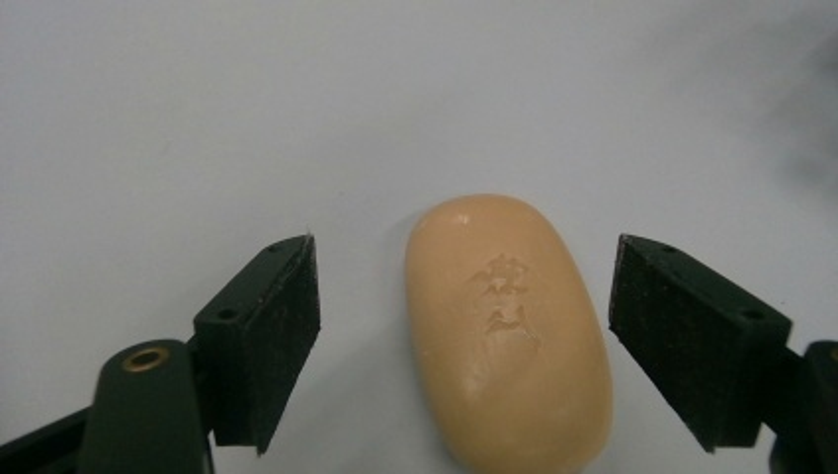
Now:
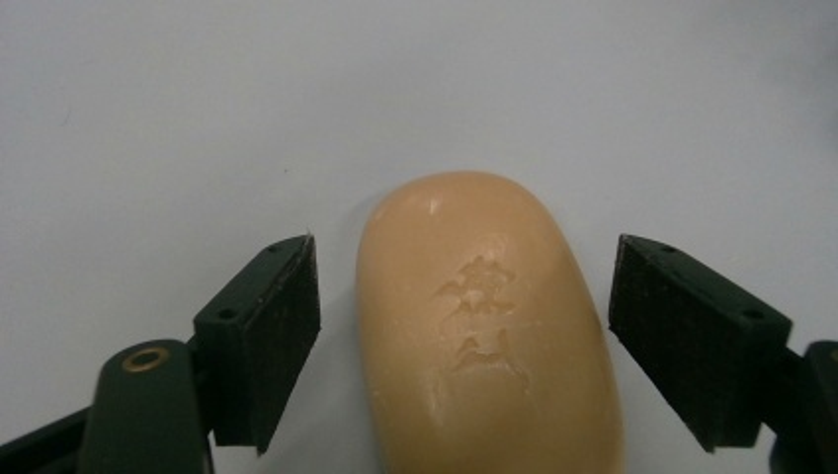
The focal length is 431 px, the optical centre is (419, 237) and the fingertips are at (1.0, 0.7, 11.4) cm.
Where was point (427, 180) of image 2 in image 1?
[458, 200]
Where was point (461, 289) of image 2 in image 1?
[489, 277]
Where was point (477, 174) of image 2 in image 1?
[497, 195]
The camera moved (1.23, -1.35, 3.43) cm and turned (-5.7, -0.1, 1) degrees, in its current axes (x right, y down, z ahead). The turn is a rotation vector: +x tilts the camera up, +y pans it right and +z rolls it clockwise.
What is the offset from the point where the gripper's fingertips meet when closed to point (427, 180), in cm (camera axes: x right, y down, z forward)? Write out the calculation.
Same point in image 1: (458, 200)
Lens distortion: small
Without the rotation = (458, 200) rotated by (5.7, 0.1, -1) degrees = (458, 156)
Shift in x = 458 − 427 = 31 px
Pixels from centre = 458 − 419 = 39 px
Depth = (focal length × move right − pixels from centre × move ahead) / shift = (431 × 1.23 − 39 × 3.43) / 31 = (530.13 − 133.77) / 31 = 396.36 / 31 = 12.8 cm
Right of the camera = (x − centre x) × depth / focal length = (427 − 419) × 12.8 / 431 = 0.2 cm
Down from the camera = (y − centre y) × depth / focal length = (180 − 237) × 12.8 / 431 = -1.7 cm
Offset = (right, down, depth) − fingertips = (0.2, -1.7, 12.8) − (1.0, 0.7, 11.4) = (-0.8, -2.4, 1.4) cm
Between the fingers? no
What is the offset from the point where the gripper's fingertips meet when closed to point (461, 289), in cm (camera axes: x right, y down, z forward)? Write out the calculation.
Same point in image 1: (489, 277)
Lens distortion: small
Without the rotation = (489, 277) rotated by (5.7, 0.1, -1) degrees = (490, 233)
Shift in y = 233 − 289 = -56 px
Pixels from centre = 233 − 237 = -4 px
Depth = (focal length × move down − pixels from centre × move ahead) / shift = (431 × (-1.35) − (-4) × 3.43) / (-56) = (-581.85 − (-13.72)) / (-56) = -568.13 / (-56) = 10.1 cm
Right of the camera = (x − centre x) × depth / focal length = (461 − 419) × 10.1 / 431 = 1.0 cm
Down from the camera = (y − centre y) × depth / focal length = (289 − 237) × 10.1 / 431 = 1.2 cm
Offset = (right, down, depth) − fingertips = (1.0, 1.2, 10.1) − (1.0, 0.7, 11.4) = (0.0, 0.5, -1.3) cm
Between the fingers? yes
